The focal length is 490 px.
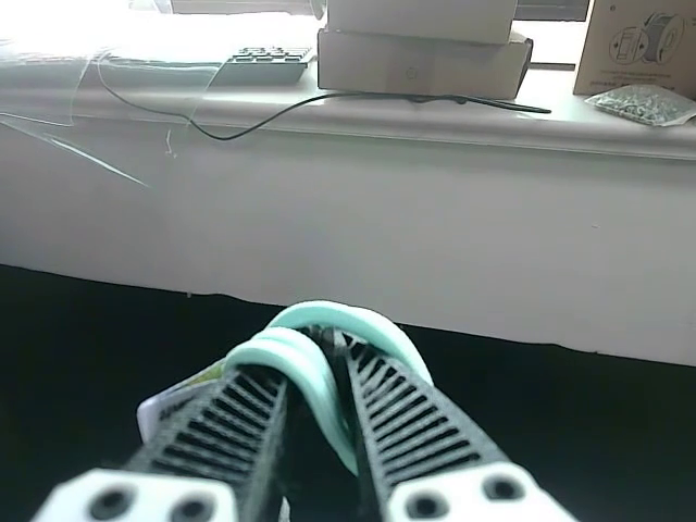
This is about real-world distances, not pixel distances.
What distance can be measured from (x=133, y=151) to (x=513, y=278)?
17.14 inches

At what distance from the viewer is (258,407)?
0.337ft

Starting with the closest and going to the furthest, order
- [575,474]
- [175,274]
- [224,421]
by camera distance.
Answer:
[224,421] → [575,474] → [175,274]

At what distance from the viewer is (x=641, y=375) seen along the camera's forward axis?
54.4 cm

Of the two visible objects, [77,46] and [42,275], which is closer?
[77,46]

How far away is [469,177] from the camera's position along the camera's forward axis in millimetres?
462

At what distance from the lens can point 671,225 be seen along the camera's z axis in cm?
44.8

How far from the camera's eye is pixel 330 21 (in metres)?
0.396

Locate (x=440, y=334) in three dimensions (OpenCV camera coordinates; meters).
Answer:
(0.097, 0.089, 0.596)

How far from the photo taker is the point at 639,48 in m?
0.412

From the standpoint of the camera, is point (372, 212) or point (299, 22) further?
point (299, 22)

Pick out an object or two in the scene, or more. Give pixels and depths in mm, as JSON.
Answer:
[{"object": "mint-green loop strap", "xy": [308, 368], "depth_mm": 114}]

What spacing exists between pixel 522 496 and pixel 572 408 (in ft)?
1.610

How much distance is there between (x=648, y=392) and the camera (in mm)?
527

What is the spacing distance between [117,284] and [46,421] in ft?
0.752

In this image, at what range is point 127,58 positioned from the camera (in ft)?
1.582

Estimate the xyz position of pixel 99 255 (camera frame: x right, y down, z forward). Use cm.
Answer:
(-34.9, -0.8, 65.8)

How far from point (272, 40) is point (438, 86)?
243 mm
